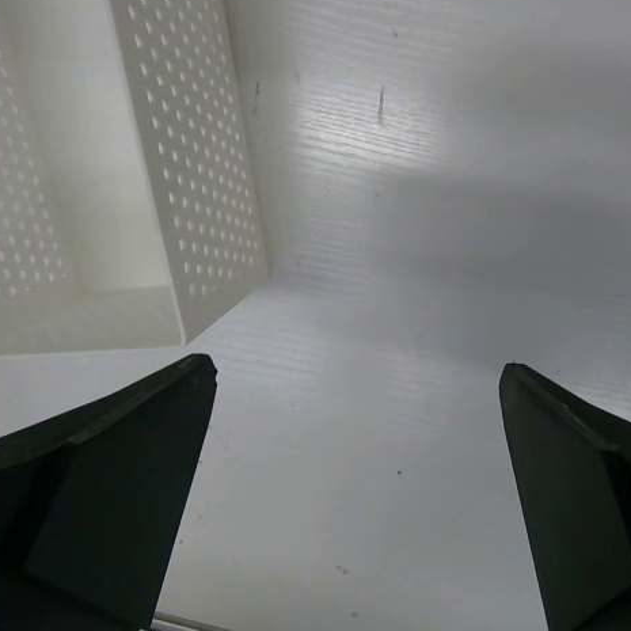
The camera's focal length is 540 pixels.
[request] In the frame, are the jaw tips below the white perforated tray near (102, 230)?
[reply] yes
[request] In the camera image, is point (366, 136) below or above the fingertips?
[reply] above
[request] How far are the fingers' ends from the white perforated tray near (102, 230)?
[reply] 0.223m
